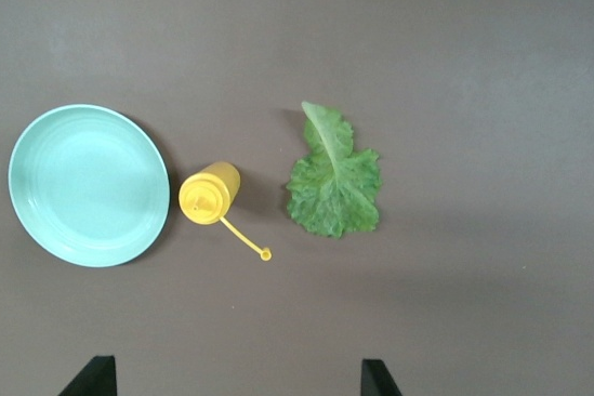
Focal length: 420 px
Lateral shift needed to align the end effector with the leaf, in cm? Tell me briefly.
Answer:
9.2cm to the right or so.
Seen from my wrist camera, is the leaf above or below my line, and how far, in cm? Tell me briefly.
Answer:
Estimate: 6.1cm up.
Distance the end effector must still advance to come level with the leaf, in cm? Tell me briefly.
Answer:
Looks like 34.2cm.
